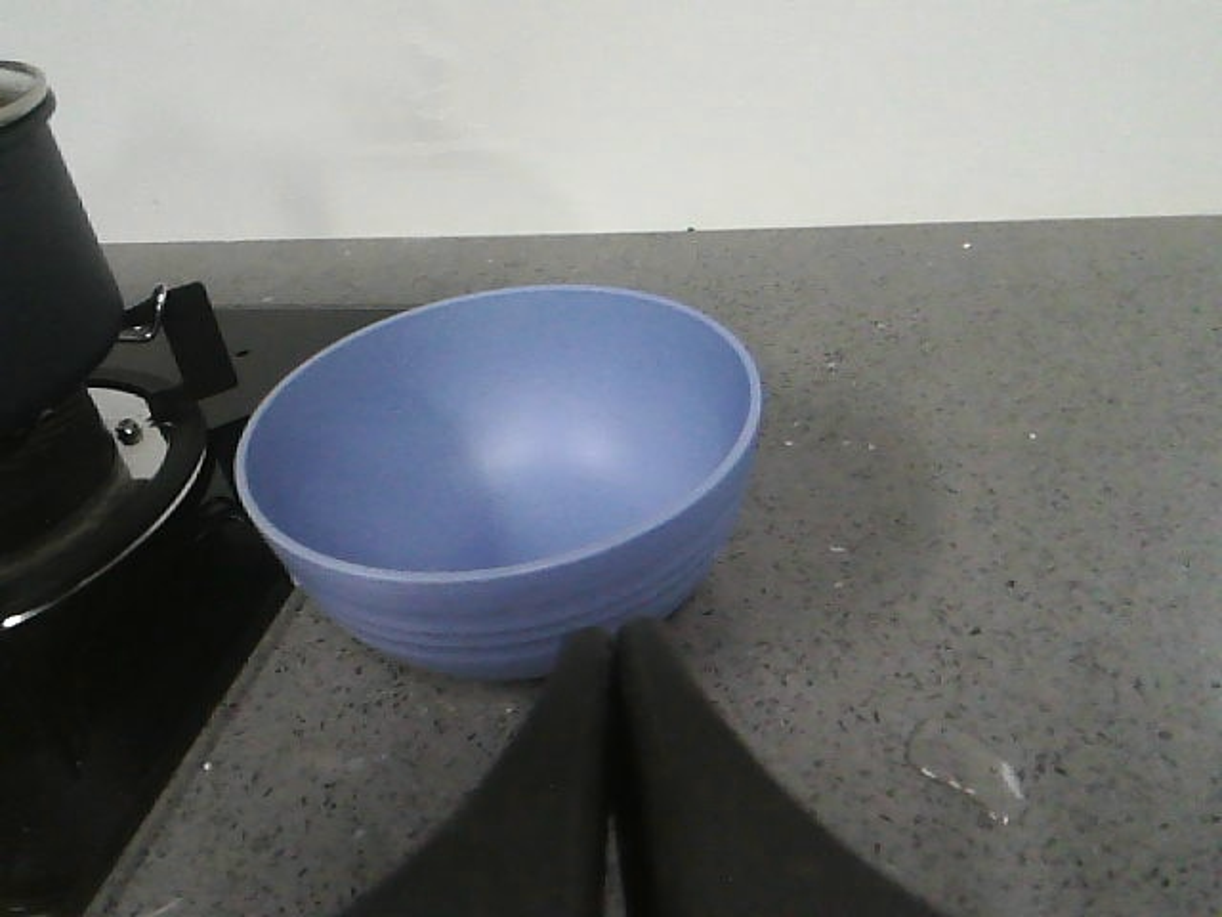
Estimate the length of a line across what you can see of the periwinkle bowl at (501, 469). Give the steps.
Physical size ≈ 13.8 cm
Edges: (293, 578), (750, 356)
Apparent size = √((750 - 293)² + (578 - 356)²) = 508 px
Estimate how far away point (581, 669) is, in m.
0.10
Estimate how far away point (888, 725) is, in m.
0.25
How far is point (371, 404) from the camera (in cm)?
30.0
